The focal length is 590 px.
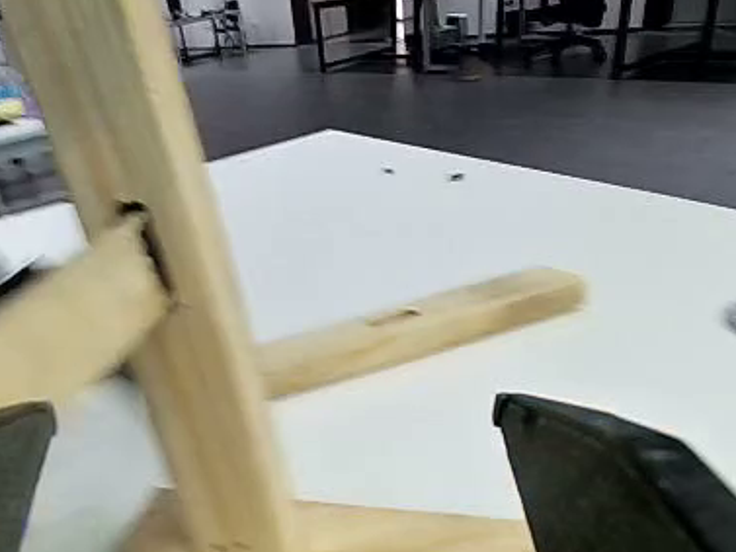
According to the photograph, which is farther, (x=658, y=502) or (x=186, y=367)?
(x=186, y=367)

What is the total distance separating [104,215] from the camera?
164 mm

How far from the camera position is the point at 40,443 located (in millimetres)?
87

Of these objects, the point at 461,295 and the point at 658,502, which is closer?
the point at 658,502

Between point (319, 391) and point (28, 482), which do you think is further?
point (319, 391)

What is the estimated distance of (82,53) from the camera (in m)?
0.150

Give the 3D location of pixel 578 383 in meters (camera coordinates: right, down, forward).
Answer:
(0.107, 0.056, 0.314)

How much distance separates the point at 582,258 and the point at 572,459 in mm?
378

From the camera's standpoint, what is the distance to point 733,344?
33.2 cm

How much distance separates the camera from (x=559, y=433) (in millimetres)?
84

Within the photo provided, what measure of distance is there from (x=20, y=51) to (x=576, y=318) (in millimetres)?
313

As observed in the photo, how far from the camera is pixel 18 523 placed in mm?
78

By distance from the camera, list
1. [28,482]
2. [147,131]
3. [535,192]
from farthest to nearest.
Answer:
[535,192] → [147,131] → [28,482]

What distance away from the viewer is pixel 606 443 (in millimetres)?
73

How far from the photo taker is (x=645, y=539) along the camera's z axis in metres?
0.064

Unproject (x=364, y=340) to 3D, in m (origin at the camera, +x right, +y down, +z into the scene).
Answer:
(-0.002, 0.037, 0.339)

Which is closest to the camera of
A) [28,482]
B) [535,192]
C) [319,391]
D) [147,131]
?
[28,482]

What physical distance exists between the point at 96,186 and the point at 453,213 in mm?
410

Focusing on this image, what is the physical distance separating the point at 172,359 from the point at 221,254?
37mm

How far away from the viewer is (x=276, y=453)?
7.63 inches

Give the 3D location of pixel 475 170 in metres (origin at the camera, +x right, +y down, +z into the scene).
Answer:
(0.105, -0.103, 0.627)

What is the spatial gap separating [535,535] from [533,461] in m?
0.011

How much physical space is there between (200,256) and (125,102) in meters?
0.044
